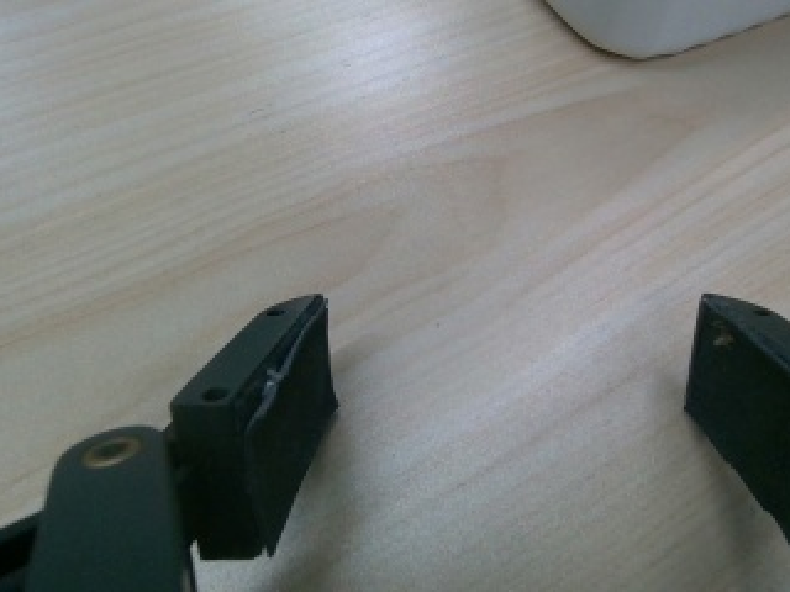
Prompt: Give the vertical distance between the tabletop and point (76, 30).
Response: 0.0 centimeters

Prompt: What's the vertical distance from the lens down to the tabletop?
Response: 10.6 centimeters

